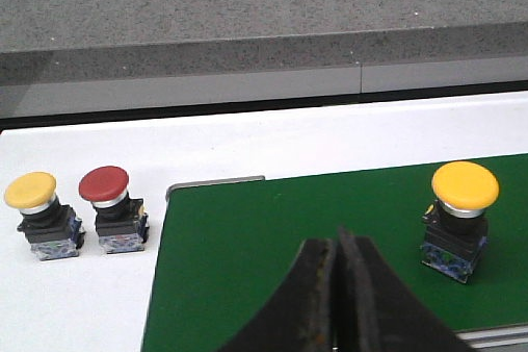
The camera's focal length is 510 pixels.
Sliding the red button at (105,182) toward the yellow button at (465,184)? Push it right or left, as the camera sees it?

Right.

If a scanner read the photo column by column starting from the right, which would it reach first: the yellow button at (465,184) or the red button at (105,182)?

The yellow button.

